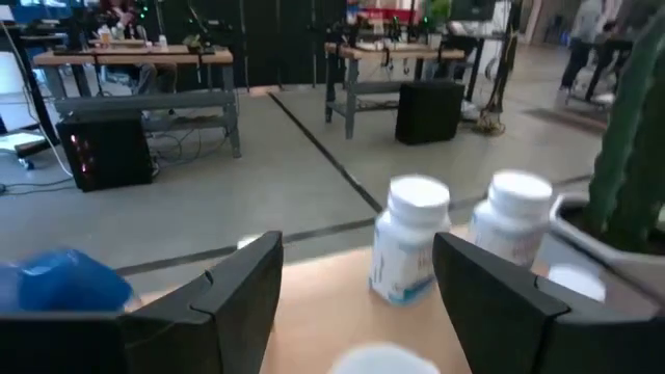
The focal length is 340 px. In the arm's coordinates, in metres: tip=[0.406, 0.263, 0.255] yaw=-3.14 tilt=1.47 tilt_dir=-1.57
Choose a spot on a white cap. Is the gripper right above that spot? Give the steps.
White cap: pixel (379, 357)
Going straight down, the gripper lands: below the image
Error right in the image ≈ 0.007 m
Error up in the image ≈ -0.010 m (as if seen from straight overhead; perspective puts the point's pixel above the landing spot)
Image right, in the arm's axes = (cos(yaw), sin(yaw)) = (cos(-3.14), sin(-3.14)) = (-1.000, -0.002)
Image up, in the arm's axes = (-sin(yaw), cos(yaw)) = (0.002, -1.000)
Move = error right * image right + error up * image up = 0.007 * (-1.000, -0.002) + (-0.010) * (0.002, -1.000) = (-0.007, 0.010) m
Goal = tip + move = (0.406, 0.263) + (-0.007, 0.010) = (0.399, 0.273) m
Length of the move = sqrt((-0.007)^2 + 0.010^2) = 0.012 m
Lined up (within 0.02 m)? 0.012 < 0.02, so yes
